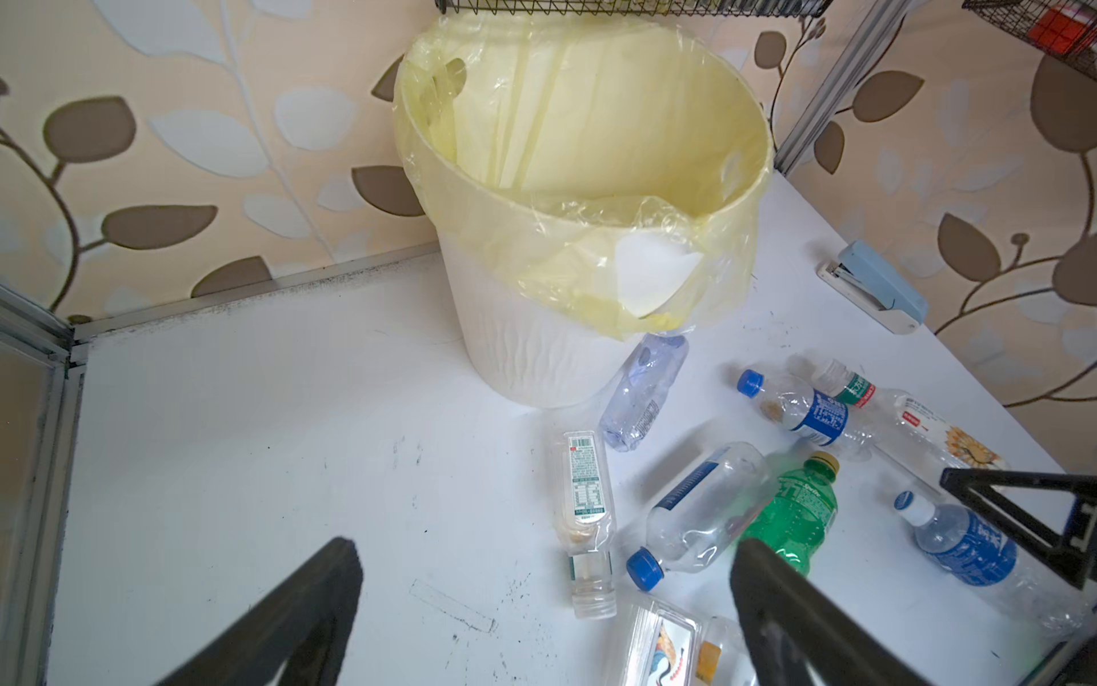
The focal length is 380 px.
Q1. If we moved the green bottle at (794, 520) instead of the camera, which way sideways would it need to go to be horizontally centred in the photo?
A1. Left.

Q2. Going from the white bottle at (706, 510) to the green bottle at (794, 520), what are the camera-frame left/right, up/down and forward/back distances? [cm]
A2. 9.3 centimetres right / 1.4 centimetres down / 1.1 centimetres forward.

